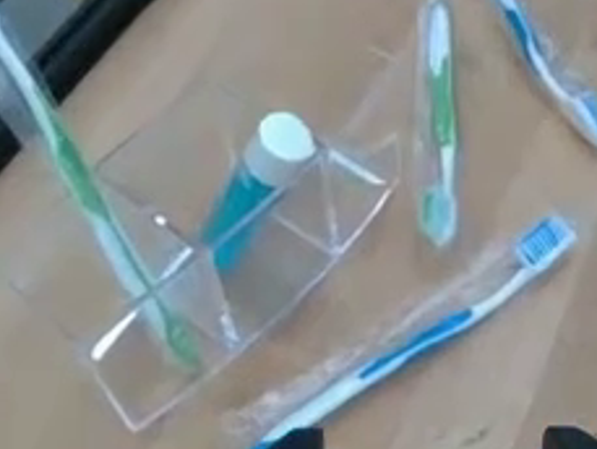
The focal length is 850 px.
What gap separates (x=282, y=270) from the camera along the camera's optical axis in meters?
0.403

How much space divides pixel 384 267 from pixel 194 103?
6.03 inches

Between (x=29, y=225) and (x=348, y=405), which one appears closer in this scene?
(x=348, y=405)

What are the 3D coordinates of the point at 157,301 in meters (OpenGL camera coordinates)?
(-0.059, -0.033, -0.360)

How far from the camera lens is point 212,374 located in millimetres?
372

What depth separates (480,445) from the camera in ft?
1.107

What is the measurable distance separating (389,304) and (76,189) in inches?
5.70

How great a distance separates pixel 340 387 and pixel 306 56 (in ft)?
0.705

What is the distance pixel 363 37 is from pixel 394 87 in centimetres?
4.5

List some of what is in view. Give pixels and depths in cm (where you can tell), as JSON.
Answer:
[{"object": "green toothbrush", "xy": [74, 170], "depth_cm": 33.8}, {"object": "clear plastic cup", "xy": [254, 259]}, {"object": "blue tube", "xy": [248, 184], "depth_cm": 34.4}]

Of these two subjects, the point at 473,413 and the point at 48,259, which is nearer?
the point at 473,413

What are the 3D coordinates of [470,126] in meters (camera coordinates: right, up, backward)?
(0.091, 0.051, -0.445)

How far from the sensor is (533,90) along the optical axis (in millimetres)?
457

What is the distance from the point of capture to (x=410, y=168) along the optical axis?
0.433 meters

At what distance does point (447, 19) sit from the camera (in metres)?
0.488

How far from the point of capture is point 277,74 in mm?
486

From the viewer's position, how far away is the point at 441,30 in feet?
1.581

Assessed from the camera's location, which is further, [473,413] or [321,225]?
[321,225]
